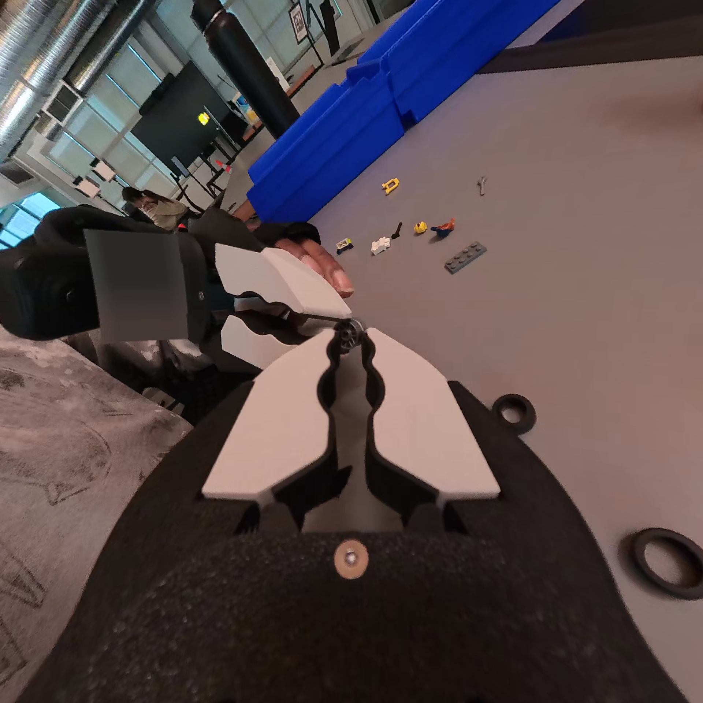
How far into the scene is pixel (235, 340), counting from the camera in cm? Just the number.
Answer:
18.1
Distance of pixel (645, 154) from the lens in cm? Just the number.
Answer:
20.9
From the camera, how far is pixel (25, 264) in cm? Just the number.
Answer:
13.4
